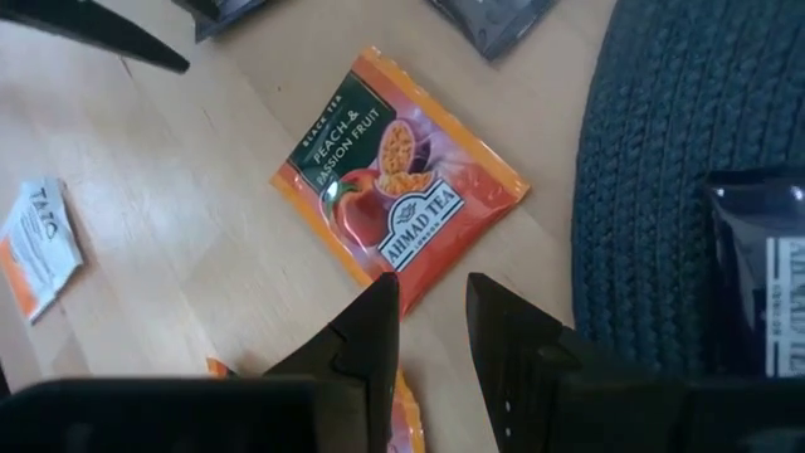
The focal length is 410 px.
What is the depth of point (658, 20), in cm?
10.8
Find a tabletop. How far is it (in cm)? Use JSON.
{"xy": [176, 239], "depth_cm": 19.8}
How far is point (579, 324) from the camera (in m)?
0.115
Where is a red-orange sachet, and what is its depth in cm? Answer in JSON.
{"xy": [401, 179], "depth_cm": 13.9}
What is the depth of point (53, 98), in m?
0.257
